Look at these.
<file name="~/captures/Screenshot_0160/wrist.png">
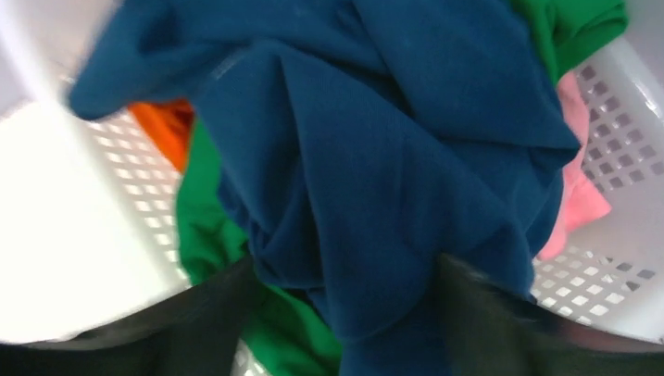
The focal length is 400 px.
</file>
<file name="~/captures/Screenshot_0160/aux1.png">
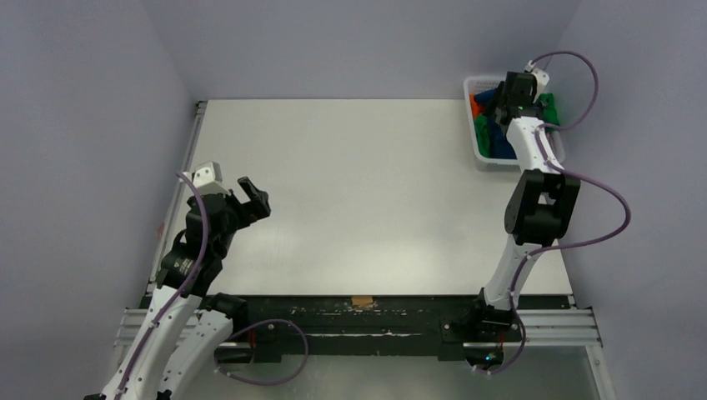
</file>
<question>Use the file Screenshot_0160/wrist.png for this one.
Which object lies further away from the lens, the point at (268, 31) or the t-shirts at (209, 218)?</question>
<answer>The t-shirts at (209, 218)</answer>
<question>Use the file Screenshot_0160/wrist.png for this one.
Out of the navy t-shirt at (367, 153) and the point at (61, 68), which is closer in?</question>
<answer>The navy t-shirt at (367, 153)</answer>
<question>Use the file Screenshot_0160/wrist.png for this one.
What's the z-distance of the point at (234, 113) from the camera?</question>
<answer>12.4 centimetres</answer>
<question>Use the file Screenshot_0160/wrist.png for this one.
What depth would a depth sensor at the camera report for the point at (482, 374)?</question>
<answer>8.9 centimetres</answer>
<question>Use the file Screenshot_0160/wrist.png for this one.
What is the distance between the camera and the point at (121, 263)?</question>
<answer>29.6 centimetres</answer>
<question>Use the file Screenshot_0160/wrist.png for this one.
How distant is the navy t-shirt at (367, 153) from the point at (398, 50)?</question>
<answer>3.9 centimetres</answer>
